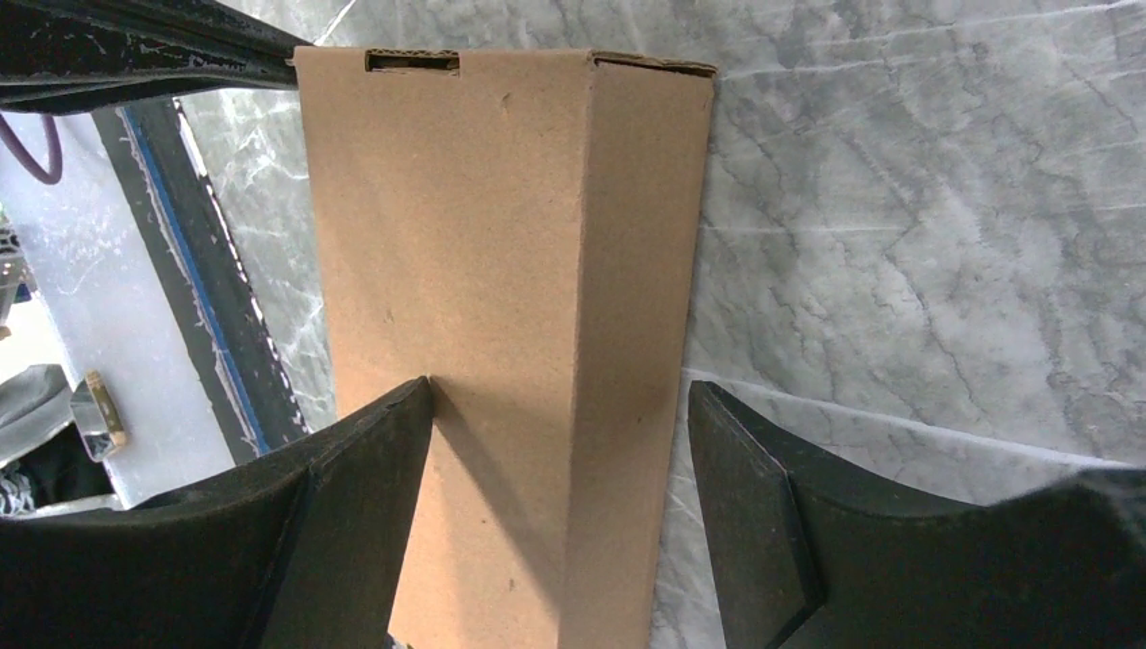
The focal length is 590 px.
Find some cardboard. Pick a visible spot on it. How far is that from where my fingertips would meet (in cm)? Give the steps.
Where the fingertips would meet: pixel (560, 395), depth ≈ 14.9 cm
Cardboard: pixel (507, 162), depth ≈ 11.4 cm
Forward = object depth − fingertip depth = 11.4 − 14.9 = -3.5 cm
Right of the fingertips ≈ -0.9 cm
Down from the fingertips ≈ -4.9 cm
Total distance = √(forward² + right² + down²) = √((-3.5)² + (-0.9)² + (-4.9)²) = 6.1 cm
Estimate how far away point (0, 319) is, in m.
0.80
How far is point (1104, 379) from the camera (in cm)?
10.6
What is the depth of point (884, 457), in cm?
13.4
